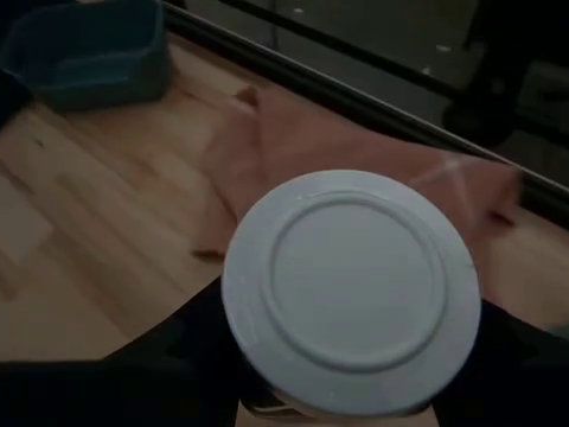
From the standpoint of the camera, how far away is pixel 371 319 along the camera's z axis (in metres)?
0.06

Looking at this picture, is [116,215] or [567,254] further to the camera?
[116,215]

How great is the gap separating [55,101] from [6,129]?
0.218 feet

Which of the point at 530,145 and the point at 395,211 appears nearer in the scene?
the point at 395,211

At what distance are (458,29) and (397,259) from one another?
2.05 meters

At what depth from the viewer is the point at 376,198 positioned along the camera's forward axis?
71mm

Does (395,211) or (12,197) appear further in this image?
(12,197)

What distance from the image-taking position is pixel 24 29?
0.41 m

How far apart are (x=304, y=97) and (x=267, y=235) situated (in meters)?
0.35

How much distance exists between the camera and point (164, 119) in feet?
1.34

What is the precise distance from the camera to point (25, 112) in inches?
17.01

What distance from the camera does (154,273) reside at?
0.32 meters

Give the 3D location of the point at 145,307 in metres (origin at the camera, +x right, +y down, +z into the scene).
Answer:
(-0.109, 0.074, 0.305)

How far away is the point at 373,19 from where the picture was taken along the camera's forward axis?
1844mm

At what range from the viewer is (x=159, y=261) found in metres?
0.32

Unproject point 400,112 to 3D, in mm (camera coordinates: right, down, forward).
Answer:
(109, -96, 362)

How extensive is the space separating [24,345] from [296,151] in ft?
0.87

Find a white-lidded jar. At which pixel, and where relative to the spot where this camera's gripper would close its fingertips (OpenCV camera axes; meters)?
[347,291], offset (-0.004, -0.006, -0.046)
